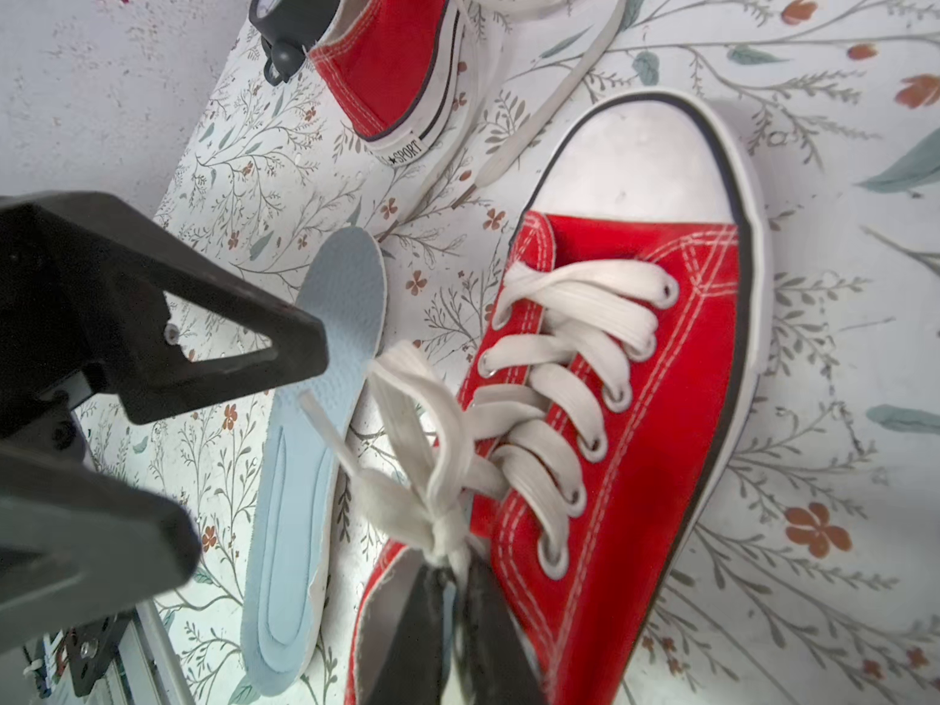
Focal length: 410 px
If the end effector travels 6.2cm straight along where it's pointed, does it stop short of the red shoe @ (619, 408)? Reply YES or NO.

NO

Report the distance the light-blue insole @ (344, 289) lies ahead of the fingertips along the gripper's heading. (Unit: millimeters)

182mm

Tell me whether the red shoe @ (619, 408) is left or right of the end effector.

right

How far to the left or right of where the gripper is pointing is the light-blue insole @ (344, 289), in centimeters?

left by 7.1cm

